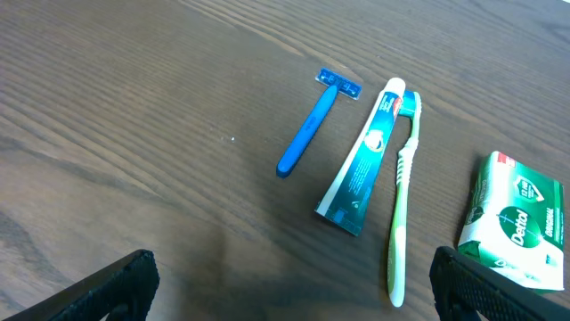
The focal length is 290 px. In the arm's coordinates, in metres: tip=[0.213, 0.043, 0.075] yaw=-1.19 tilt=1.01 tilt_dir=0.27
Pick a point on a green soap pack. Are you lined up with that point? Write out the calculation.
Green soap pack: pixel (511, 239)
Where the gripper would land if lowered vertically: (259, 295)
Error right in the picture ≈ 0.155 m
Error up in the picture ≈ 0.033 m
Picture right, in the arm's axes = (cos(yaw), sin(yaw)) = (cos(-1.19), sin(-1.19)) = (0.372, -0.928)
Picture up, in the arm's axes = (-sin(yaw), cos(yaw)) = (0.928, 0.372)
Move = error right · picture right + error up · picture up = 0.155 · (0.372, -0.928) + 0.033 · (0.928, 0.372) = (0.088, -0.132) m
Target = tip + move = (0.213, 0.043) + (0.088, -0.132) = (0.301, -0.089) m
Length of the move = √(0.088² + (-0.132)²) = 0.159 m
Lined up (within 0.02 m)? 0.159 ≥ 0.02, so no
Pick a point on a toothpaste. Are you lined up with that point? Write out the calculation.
Toothpaste: pixel (343, 205)
Where the gripper would land if lowered vertically: (259, 295)
Error right in the picture ≈ 0.053 m
Error up in the picture ≈ 0.057 m
Picture right, in the arm's axes = (cos(yaw), sin(yaw)) = (cos(-1.19), sin(-1.19)) = (0.372, -0.928)
Picture up, in the arm's axes = (-sin(yaw), cos(yaw)) = (0.928, 0.372)
Move = error right · picture right + error up · picture up = 0.053 · (0.372, -0.928) + 0.057 · (0.928, 0.372) = (0.073, -0.028) m
Target = tip + move = (0.213, 0.043) + (0.073, -0.028) = (0.286, 0.015) m
Length of the move = √(0.073² + (-0.028)²) = 0.078 m
Lined up (within 0.02 m)? 0.078 ≥ 0.02, so no
